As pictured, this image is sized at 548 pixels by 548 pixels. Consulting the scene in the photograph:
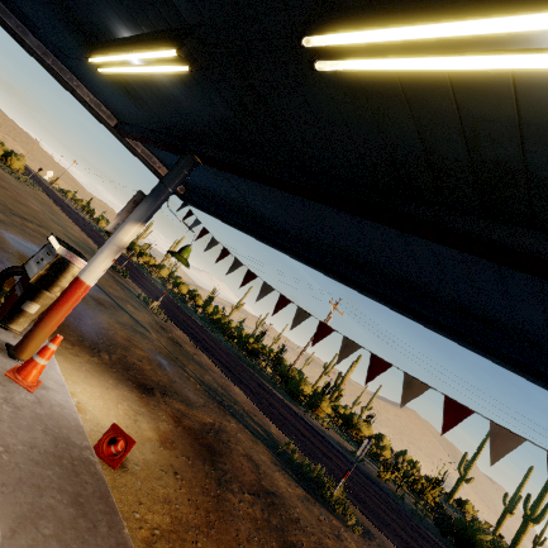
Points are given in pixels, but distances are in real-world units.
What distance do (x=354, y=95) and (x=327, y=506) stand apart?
33.7 ft

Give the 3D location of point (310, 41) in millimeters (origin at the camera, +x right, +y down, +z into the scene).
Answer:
(214, -1377, 2287)

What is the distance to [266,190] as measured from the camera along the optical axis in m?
6.05

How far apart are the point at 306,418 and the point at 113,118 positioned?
22432 millimetres

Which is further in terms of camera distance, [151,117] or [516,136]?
[151,117]

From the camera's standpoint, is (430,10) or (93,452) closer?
(430,10)

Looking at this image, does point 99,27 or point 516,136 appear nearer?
point 516,136

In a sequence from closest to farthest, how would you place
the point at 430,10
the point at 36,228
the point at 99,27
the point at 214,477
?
the point at 430,10 < the point at 99,27 < the point at 214,477 < the point at 36,228

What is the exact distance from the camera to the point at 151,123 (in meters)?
7.08

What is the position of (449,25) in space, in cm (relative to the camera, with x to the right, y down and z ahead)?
(75, -107, 169)

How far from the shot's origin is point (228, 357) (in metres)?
24.9

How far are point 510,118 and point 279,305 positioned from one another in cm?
501

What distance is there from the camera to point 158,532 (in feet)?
16.4

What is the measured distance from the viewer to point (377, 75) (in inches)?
98.2

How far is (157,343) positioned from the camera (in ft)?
45.6

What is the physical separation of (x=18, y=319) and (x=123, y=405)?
235 cm

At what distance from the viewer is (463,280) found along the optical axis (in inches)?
170

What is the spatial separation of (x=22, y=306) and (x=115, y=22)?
441 centimetres

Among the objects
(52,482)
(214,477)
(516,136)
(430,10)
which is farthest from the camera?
(214,477)

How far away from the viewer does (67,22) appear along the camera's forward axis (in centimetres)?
534

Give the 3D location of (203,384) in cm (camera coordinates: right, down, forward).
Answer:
(-230, 347, 1326)

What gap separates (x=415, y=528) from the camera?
16835 millimetres

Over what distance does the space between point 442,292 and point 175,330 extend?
51.8 feet
